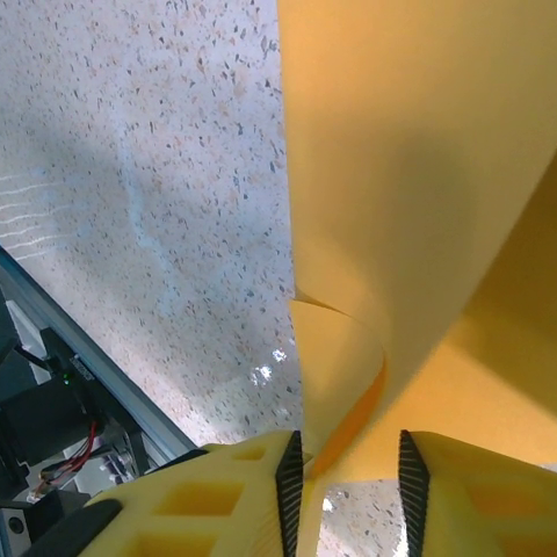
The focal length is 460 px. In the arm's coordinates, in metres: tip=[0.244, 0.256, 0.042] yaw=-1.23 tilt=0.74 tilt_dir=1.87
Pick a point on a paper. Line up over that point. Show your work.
Paper: pixel (431, 113)
Spot straight below the gripper: (438, 377)
Error right in the image ≈ -0.006 m
Error up in the image ≈ 0.063 m
Image right, in the arm's axes = (cos(yaw), sin(yaw)) = (cos(-1.23), sin(-1.23)) = (0.334, -0.942)
Image up, in the arm's axes = (-sin(yaw), cos(yaw)) = (0.942, 0.334)
Move = error right × image right + error up × image up = -0.006 × (0.334, -0.942) + 0.063 × (0.942, 0.334) = (0.057, 0.027) m
Target = tip + move = (0.244, 0.256) + (0.057, 0.027) = (0.301, 0.283) m
Length of the move = √(0.057² + 0.027²) = 0.063 m
Lined up to begin with (within 0.02 m)? 0.063 ≥ 0.02, so no
